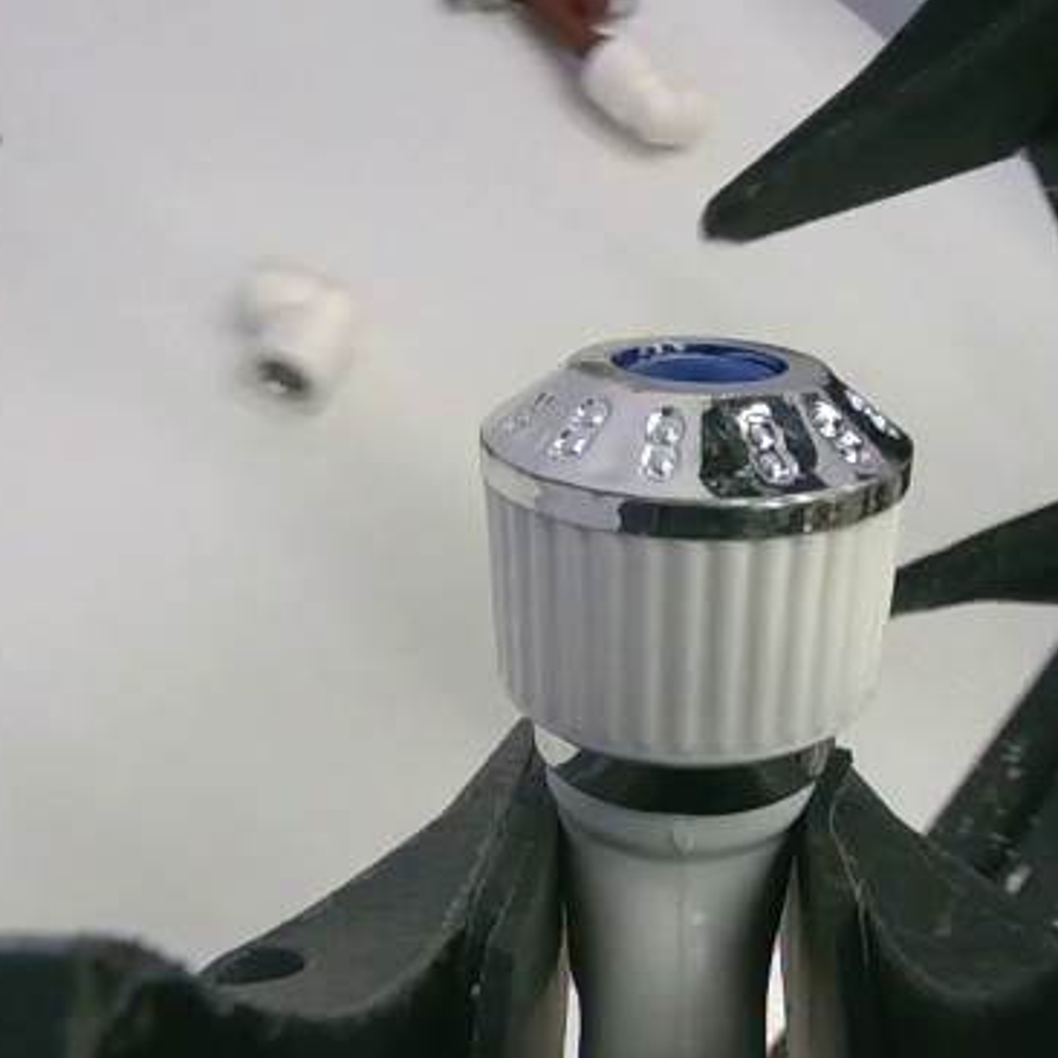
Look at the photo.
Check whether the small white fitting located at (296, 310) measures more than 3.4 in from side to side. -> No.
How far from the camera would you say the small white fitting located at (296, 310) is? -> About 47.9 cm from the camera.
